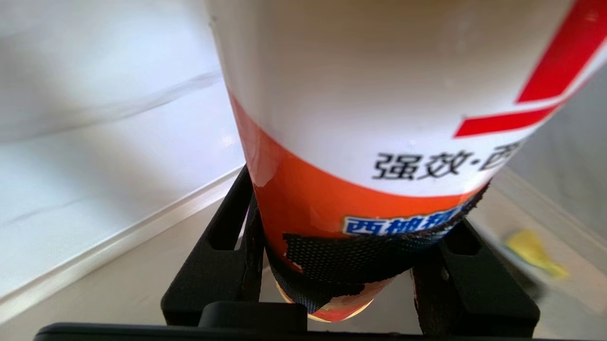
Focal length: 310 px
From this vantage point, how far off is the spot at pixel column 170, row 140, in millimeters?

463 mm.

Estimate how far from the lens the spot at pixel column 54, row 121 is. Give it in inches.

13.6 in.

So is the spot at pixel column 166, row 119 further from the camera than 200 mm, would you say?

Yes.

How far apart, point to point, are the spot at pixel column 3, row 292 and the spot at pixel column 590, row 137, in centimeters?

93.6 cm.

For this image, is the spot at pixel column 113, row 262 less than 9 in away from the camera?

No.

